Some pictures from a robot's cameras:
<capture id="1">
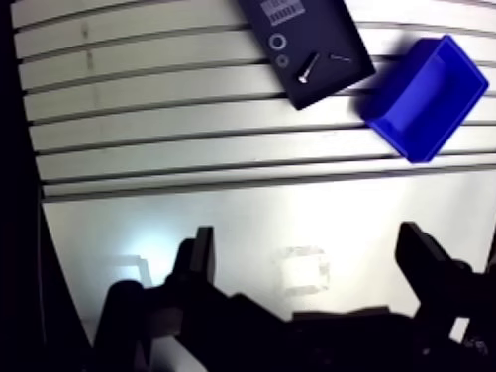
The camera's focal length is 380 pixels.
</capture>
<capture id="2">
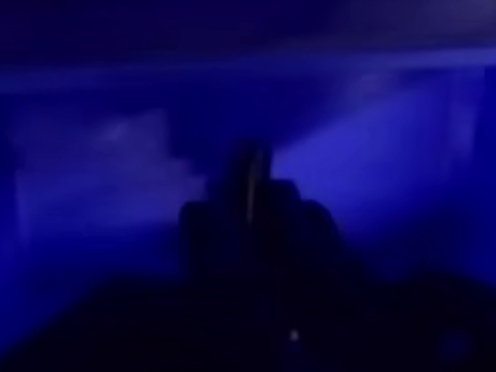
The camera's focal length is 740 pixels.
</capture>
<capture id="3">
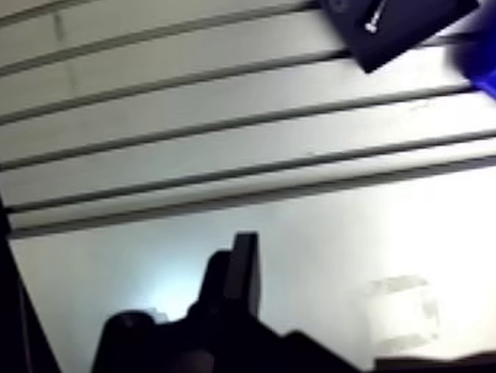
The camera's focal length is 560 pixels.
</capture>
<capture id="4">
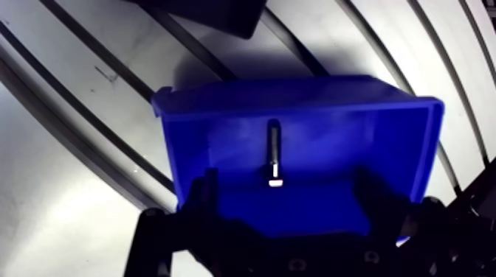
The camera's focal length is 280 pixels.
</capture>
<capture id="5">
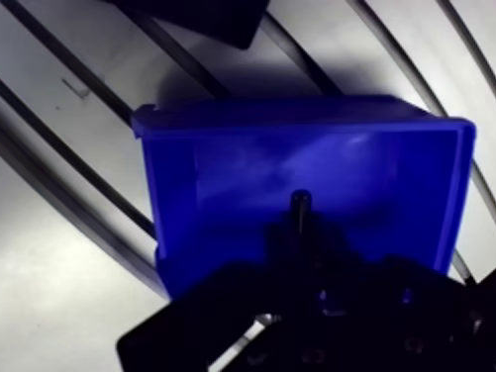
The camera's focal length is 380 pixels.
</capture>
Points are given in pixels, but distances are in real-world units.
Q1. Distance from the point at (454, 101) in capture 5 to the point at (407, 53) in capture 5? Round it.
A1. 5 centimeters

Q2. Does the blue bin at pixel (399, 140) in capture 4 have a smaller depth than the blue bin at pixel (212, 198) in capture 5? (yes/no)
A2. Yes

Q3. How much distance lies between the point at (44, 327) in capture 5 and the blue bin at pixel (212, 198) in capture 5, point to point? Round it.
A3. 20 centimeters

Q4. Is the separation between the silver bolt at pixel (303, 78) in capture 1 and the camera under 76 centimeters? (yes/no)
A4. Yes

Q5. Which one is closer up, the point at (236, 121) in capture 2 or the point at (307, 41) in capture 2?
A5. The point at (307, 41) in capture 2

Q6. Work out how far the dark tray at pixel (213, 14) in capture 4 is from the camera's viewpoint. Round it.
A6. 17 centimeters

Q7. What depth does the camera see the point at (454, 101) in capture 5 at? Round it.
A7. 23 centimeters

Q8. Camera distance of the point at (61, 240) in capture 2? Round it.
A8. 21 centimeters

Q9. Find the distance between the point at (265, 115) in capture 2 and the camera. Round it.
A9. 20 centimeters

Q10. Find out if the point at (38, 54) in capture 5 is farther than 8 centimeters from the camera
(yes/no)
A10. Yes

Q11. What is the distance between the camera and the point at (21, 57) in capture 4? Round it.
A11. 19 centimeters

